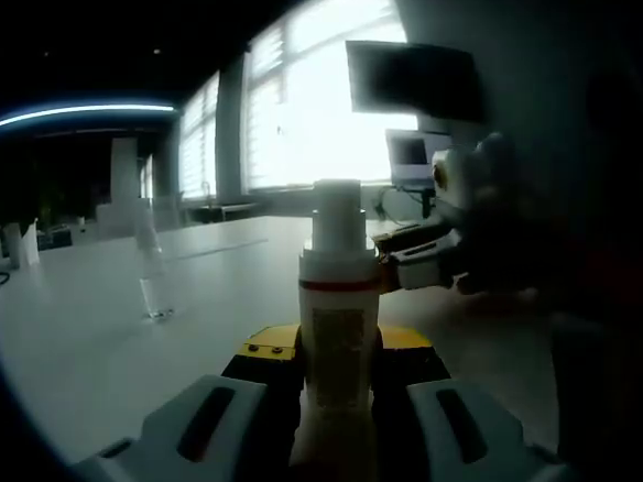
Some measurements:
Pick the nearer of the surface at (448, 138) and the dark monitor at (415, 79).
dark monitor at (415, 79)
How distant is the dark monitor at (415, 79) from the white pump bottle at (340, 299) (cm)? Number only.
103
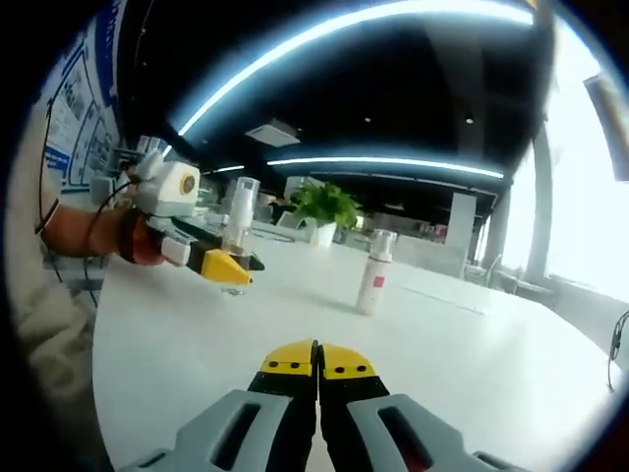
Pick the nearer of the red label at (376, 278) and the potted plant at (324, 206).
red label
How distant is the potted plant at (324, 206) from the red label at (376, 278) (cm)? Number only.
69
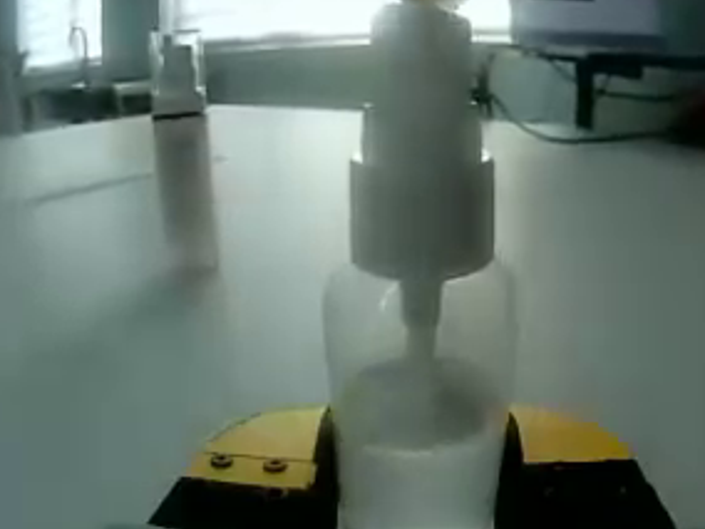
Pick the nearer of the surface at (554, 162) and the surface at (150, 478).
surface at (150, 478)
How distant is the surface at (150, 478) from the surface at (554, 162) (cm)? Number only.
46
